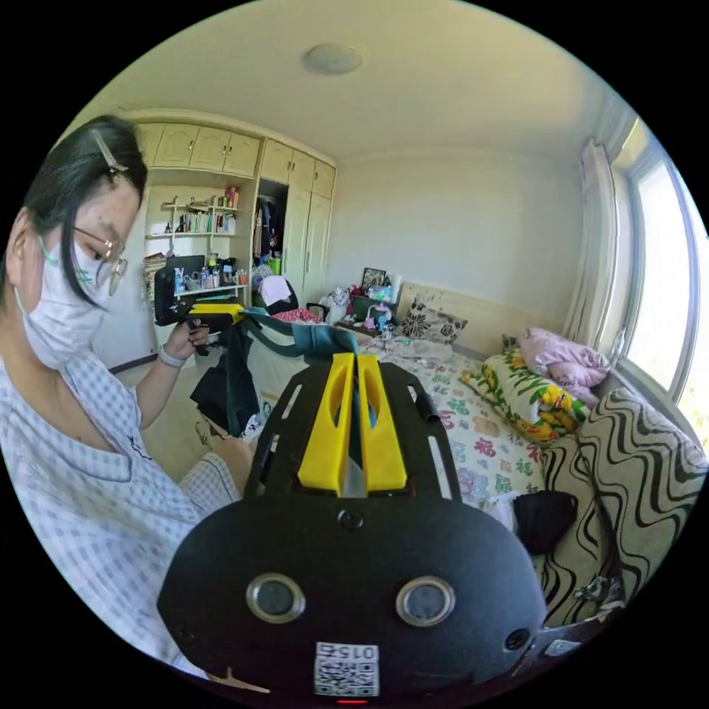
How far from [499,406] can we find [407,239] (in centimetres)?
209.2

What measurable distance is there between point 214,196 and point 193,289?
1.261 m

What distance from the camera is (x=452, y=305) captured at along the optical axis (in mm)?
2066

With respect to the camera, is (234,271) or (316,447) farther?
(234,271)

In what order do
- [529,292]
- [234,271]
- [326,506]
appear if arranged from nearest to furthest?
[326,506] < [529,292] < [234,271]

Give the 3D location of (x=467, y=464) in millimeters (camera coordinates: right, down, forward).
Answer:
(465, 436, 733)

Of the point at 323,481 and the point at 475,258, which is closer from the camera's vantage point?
the point at 323,481

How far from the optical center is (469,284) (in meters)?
1.974

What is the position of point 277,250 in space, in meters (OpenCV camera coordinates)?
(-1.044, -1.450, 2.434)

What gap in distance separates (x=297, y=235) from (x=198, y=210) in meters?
1.326

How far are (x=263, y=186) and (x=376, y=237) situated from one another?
5.202ft

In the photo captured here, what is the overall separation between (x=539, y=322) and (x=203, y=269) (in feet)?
12.072

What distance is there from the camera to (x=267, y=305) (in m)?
1.850

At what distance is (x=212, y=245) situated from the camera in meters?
2.006

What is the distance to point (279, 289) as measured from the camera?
6.512 ft

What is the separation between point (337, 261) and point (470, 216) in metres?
1.895

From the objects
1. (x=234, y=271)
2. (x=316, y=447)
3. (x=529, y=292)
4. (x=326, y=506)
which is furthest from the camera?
(x=234, y=271)

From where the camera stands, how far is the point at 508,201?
145.2 cm

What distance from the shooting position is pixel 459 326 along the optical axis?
1921mm

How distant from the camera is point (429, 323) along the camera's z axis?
1.986m

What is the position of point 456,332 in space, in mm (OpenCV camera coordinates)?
(1002, -275, 1935)

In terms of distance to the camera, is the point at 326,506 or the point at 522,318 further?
the point at 522,318

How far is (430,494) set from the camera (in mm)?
53
